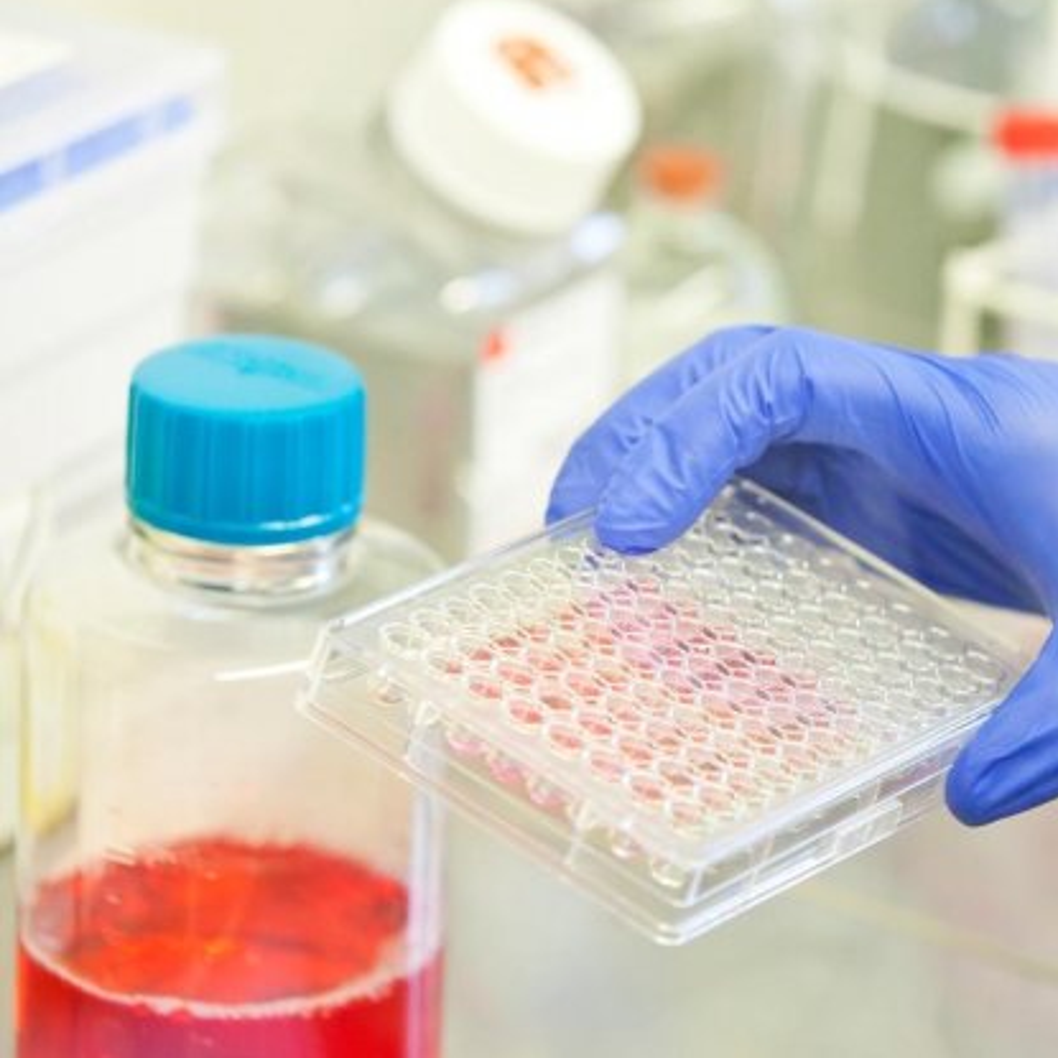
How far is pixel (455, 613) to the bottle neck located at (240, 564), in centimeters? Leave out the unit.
5.2

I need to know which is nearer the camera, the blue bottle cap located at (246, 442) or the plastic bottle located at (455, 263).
blue bottle cap

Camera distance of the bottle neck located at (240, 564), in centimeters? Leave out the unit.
74.6

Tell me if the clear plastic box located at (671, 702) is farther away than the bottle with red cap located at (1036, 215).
No

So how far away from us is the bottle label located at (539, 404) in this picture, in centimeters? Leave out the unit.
97.2

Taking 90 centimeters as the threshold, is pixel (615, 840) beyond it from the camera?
No

